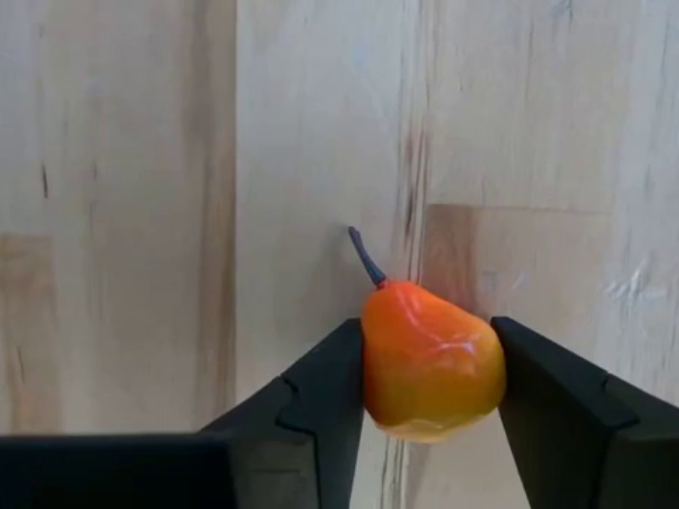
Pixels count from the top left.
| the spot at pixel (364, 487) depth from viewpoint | 11.6 cm |
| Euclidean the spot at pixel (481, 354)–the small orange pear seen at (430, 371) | 1.1 cm |
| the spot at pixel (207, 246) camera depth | 11.0 cm |
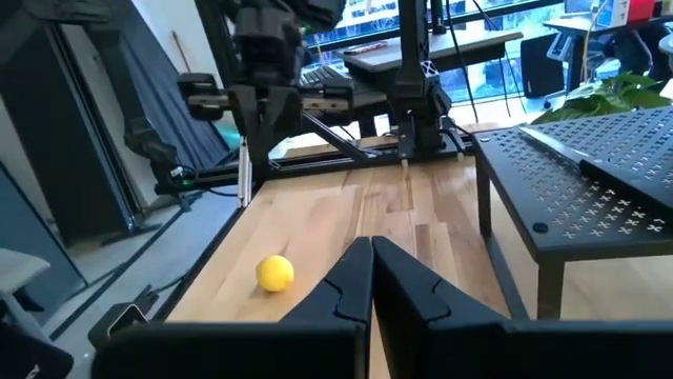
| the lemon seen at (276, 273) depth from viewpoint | 41.5 cm |
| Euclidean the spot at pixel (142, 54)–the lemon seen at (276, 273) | 308.9 cm |
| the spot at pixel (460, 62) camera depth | 97.0 cm |
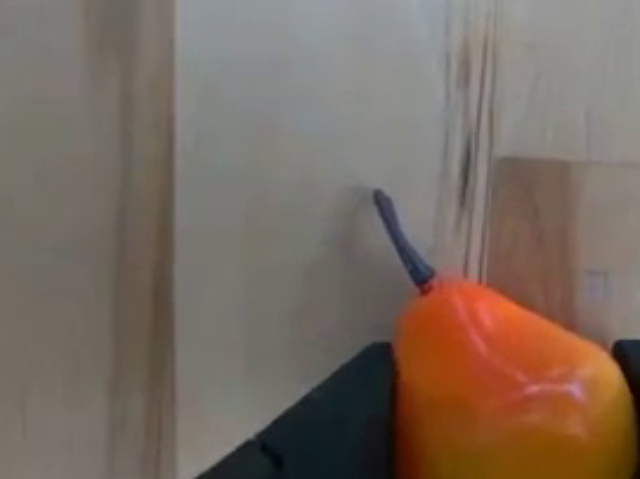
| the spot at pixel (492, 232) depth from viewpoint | 10.4 cm |
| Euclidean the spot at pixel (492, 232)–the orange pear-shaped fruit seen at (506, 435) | 3.1 cm |
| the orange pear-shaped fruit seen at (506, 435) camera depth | 8.3 cm |
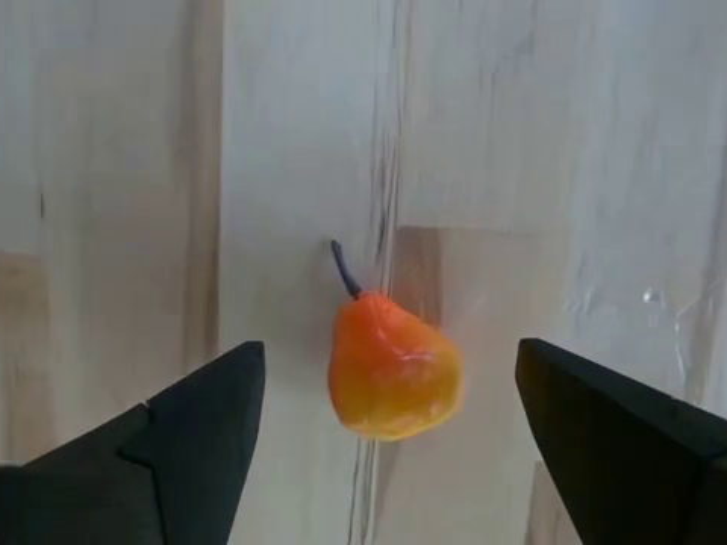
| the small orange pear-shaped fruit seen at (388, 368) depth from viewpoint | 10.4 cm |
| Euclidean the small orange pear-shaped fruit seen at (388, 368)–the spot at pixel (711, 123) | 10.0 cm |
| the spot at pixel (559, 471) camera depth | 9.0 cm |
